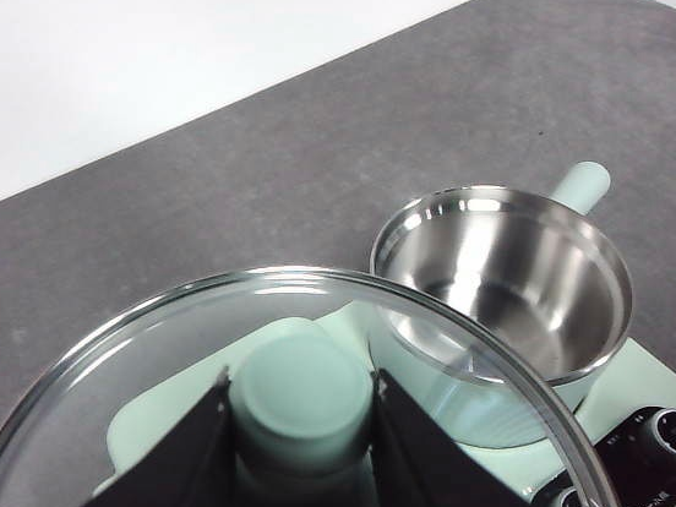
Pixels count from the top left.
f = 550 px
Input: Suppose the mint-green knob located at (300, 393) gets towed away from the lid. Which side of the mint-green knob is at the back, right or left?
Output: Left
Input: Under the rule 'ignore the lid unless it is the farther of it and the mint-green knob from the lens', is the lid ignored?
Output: No
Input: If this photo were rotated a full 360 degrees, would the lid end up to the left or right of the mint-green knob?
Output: Left
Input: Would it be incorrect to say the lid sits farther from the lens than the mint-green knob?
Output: No
